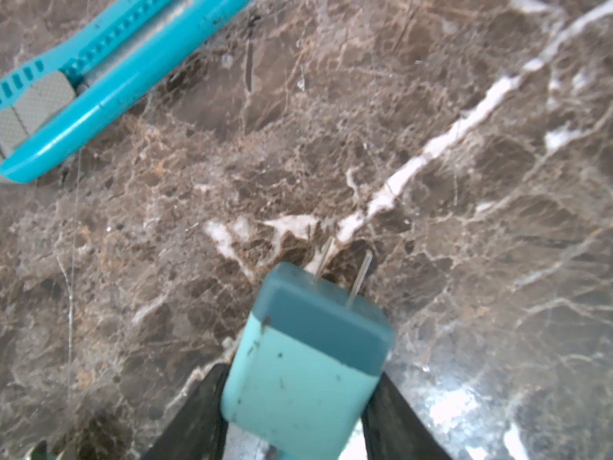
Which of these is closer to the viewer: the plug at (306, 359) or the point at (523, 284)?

the plug at (306, 359)

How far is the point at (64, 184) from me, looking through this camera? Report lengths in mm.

103 millimetres

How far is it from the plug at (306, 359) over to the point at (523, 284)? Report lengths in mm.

81 millimetres

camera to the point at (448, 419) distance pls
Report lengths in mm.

98 millimetres

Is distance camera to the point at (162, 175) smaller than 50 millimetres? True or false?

false

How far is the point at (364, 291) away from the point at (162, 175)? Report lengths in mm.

90 millimetres

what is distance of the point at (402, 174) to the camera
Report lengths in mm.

96 millimetres

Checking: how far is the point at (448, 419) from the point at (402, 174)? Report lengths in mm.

86 millimetres

